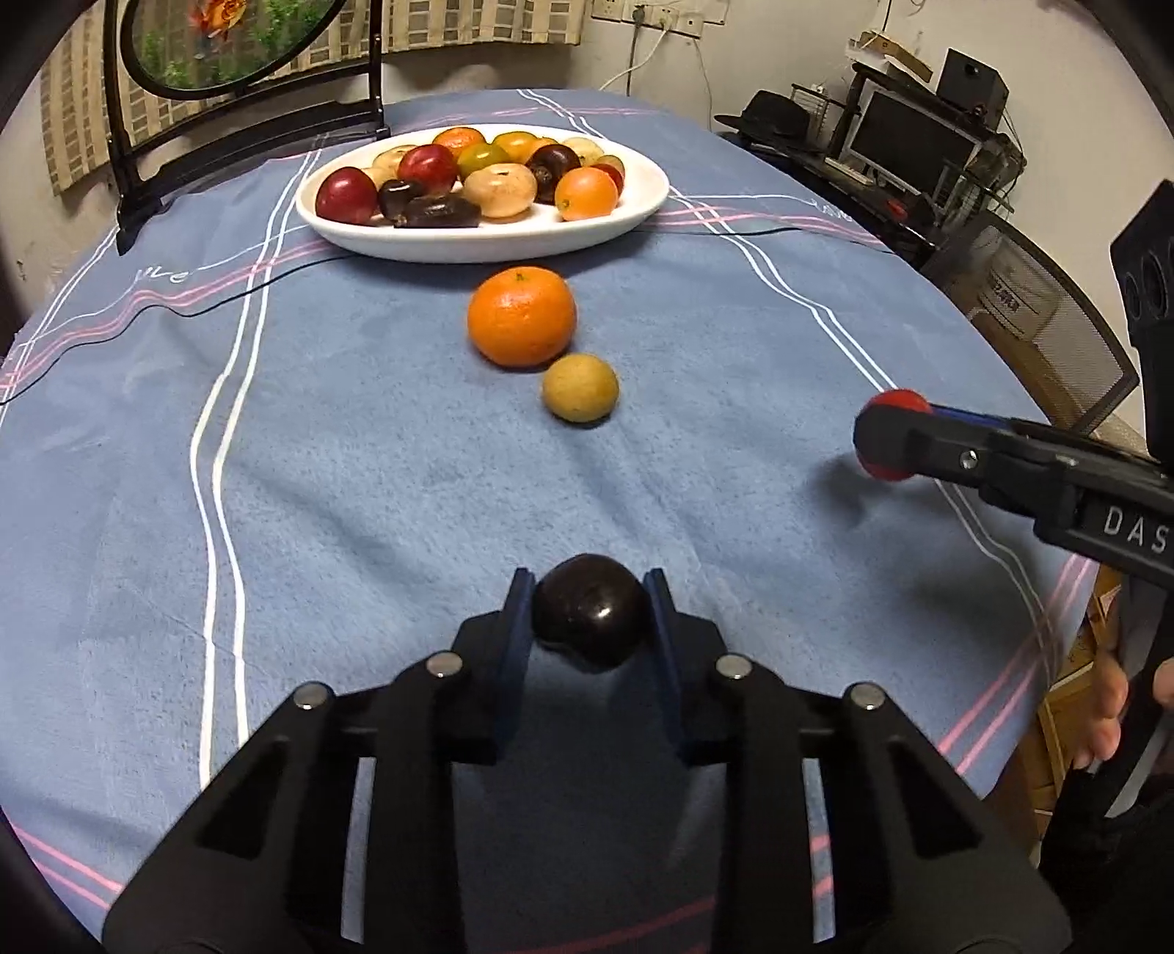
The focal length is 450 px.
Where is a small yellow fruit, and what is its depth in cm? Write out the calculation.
Location: (580, 385)
Edge pixels: (541, 388), (618, 388)
Apparent size = 618 - 541 = 77 px
Real size ≈ 2.8 cm
Depth = focal length · real size / apparent size = 450 · 2.8 / 77 = 16.4 cm
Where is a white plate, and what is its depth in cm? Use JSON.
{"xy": [536, 236], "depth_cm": 19.2}
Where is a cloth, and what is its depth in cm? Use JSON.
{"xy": [271, 492], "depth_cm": 12.8}
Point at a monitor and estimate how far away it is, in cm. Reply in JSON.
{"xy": [902, 140], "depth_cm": 84.2}
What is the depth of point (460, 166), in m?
0.249
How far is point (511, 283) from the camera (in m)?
0.164
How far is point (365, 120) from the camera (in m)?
0.370
